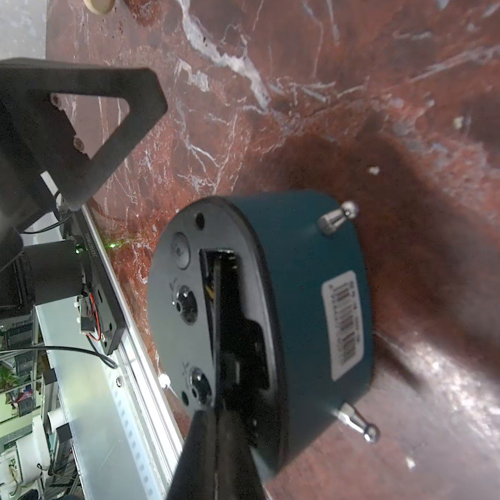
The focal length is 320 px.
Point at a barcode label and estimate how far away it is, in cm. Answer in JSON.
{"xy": [338, 290], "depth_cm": 9.7}
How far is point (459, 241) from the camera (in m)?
0.093
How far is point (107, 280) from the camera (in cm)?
34.2
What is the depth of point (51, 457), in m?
0.806
